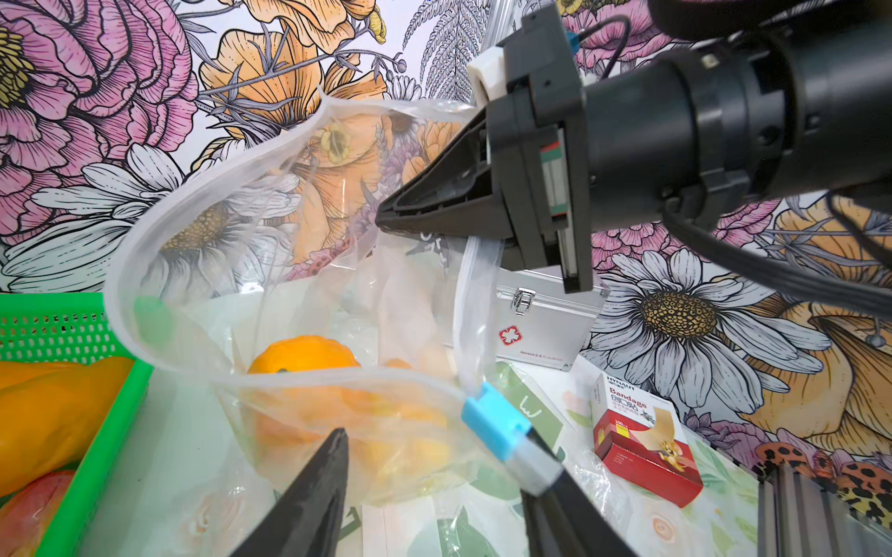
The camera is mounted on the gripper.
Sliding the big mango @ 75,403 straight sideways out of the frame, which way is the shorter trip, right or left? Answer: Left
Coming at the big mango @ 75,403 from the side nearest the gripper: is that from the right or left in the image? Answer: Right
